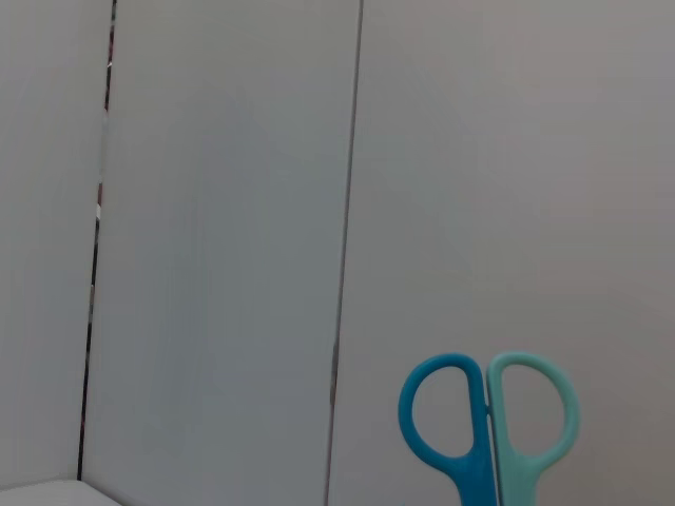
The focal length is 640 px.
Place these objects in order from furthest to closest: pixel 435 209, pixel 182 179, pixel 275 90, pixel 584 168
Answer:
pixel 182 179
pixel 275 90
pixel 435 209
pixel 584 168

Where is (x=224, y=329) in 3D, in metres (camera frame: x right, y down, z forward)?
(-0.109, 0.068, 0.580)

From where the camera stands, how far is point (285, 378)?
0.523 m

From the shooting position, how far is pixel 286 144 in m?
0.529

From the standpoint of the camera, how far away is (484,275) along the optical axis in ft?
1.301

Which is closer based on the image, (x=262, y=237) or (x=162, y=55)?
(x=262, y=237)

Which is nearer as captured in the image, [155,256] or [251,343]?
[251,343]

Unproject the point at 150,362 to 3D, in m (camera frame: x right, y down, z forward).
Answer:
(-0.201, 0.111, 0.664)

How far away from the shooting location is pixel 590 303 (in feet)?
1.153

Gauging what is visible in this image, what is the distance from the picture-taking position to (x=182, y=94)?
634 mm

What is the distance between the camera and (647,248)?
33.2 cm

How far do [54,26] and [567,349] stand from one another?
62.1 cm

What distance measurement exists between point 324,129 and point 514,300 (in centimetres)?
20.8

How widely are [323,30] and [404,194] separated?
15.8 cm

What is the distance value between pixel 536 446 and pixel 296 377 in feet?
0.679

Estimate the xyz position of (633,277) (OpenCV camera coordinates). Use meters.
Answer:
(0.151, 0.012, 0.336)

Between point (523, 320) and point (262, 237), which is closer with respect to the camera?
point (523, 320)

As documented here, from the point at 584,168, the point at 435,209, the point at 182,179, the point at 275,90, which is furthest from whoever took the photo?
the point at 182,179

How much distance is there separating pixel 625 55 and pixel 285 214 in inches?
11.05

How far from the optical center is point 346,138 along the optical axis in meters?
0.483

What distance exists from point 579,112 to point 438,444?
0.222 m

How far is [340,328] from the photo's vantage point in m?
0.483

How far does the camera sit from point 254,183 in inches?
21.88
